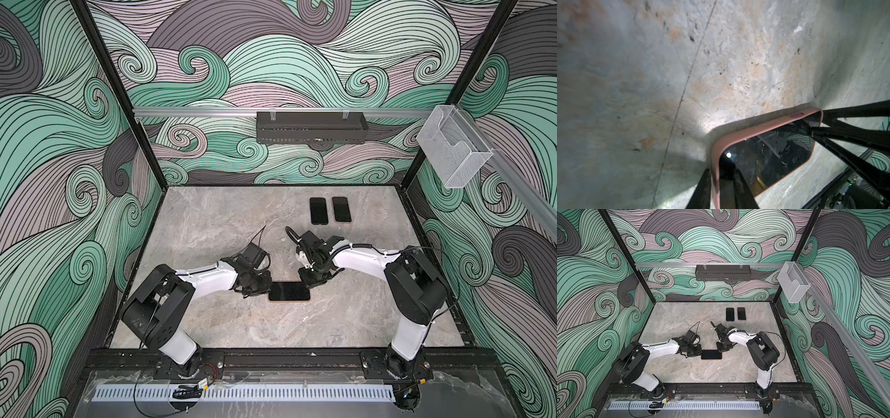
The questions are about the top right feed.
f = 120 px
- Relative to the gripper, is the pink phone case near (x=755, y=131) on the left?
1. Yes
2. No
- 2. No
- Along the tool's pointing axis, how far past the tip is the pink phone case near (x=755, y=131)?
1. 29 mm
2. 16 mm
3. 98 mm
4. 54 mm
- 2. 16 mm
